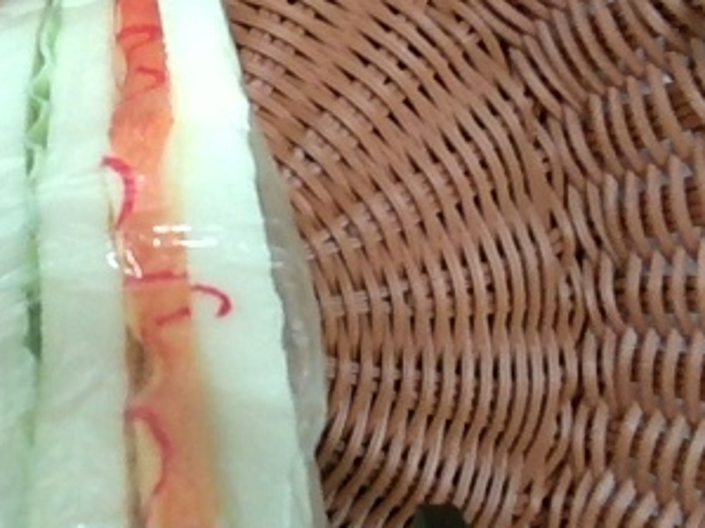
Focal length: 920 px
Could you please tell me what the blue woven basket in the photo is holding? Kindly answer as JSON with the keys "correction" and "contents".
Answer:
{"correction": "The woven basket is brown, not blue.", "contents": "a sandwich in clear plastic wrap"}
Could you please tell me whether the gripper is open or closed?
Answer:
Can't tell from this photo
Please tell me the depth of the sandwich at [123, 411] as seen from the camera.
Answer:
Roughly 116 mm.
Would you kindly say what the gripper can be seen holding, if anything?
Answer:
Nothing that can be seen
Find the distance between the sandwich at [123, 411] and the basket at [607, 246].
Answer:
Roughly 137 mm.
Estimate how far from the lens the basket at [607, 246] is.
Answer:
Roughly 219 mm.
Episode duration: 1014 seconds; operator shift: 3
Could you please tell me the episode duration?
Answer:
1014 seconds
